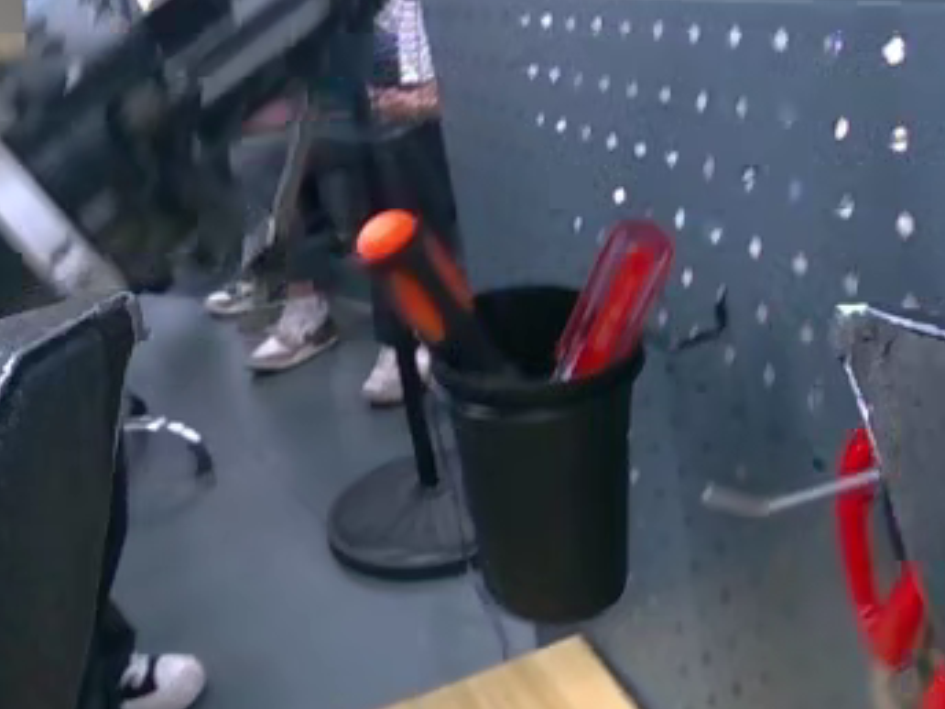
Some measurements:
The red-handled screwdriver: how wide? Use centimetres. Answer in JSON.
=> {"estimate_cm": 2.4}
Quick check: how far is the orange-handled from the red-handled screwdriver? Use centimetres. Answer in JSON.
=> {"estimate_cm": 6.7}
